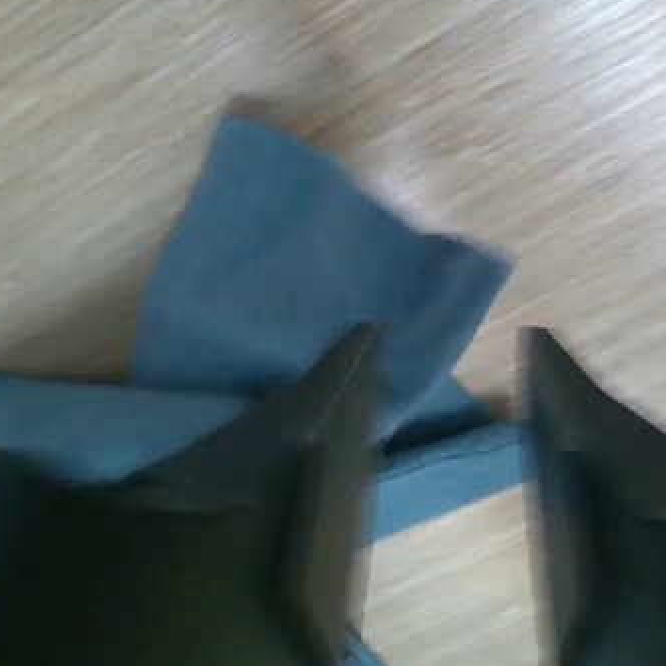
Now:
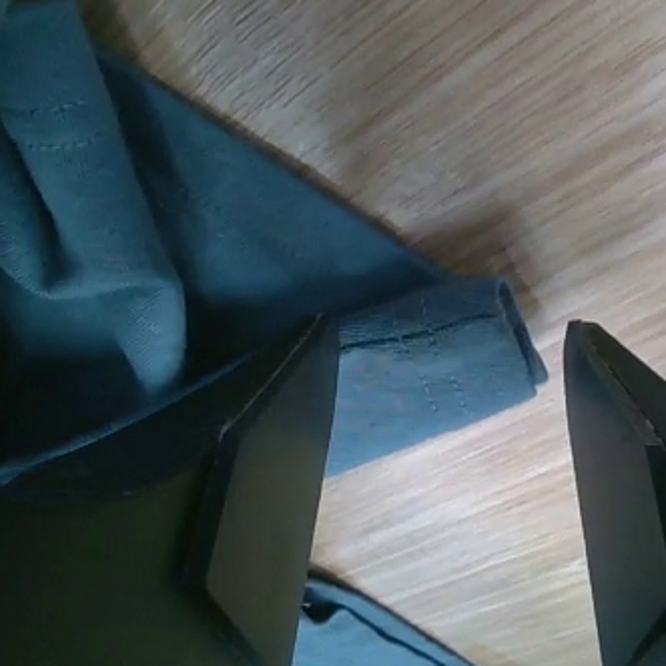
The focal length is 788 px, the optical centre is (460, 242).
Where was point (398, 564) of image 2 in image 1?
[398, 614]
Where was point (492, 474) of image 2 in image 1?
[478, 538]
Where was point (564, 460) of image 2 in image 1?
[523, 527]
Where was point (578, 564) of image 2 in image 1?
[517, 607]
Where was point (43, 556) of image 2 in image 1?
on the gripper
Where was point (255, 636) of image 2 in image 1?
on the gripper
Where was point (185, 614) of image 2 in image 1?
on the gripper
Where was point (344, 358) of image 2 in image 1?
[435, 455]
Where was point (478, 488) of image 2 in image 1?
[467, 549]
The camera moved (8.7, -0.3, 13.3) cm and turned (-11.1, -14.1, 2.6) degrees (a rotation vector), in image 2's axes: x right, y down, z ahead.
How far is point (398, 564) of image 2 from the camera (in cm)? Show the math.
Same point in image 1: (398, 614)
Lens distortion: small
Corrected for the turn = (398, 614) rotated by (11.1, 14.1, -2.6) degrees = (604, 442)
Parallax in x = 604 - 398 = 206 px
Pixels from centre = 604 - 460 = 144 px
Depth = (focal length × move right - pixels from centre × move ahead) / parallax = (788 × 8.7 - 144 × 13.3) / 206 = (6855.6 - 1915.2) / 206 = 4940.4 / 206 = 24.0 cm
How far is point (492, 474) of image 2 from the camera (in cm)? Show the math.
Same point in image 1: (478, 538)
Lens distortion: small
Corrected for the turn = (478, 538) rotated by (11.1, 14.1, -2.6) degrees = (682, 375)
Parallax in x = 682 - 492 = 190 px
Pixels from centre = 682 - 460 = 222 px
Depth = (focal length × move right - pixels from centre × move ahead) / parallax = (788 × 8.7 - 222 × 13.3) / 190 = (6855.6 - 2952.6) / 190 = 3903 / 190 = 20.5 cm
